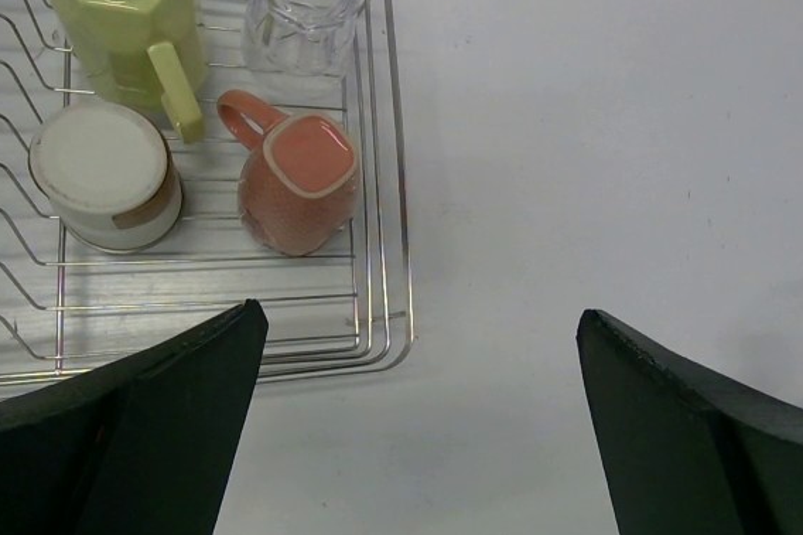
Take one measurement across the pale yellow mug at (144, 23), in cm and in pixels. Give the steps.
Real size ~ 7.8 cm
Opposite edges: (77, 54), (195, 0)
Apparent size = sqrt((195 - 77)**2 + (54 - 0)**2) = 130 px
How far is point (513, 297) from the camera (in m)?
0.490
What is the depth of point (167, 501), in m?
0.100
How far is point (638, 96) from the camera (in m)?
0.579
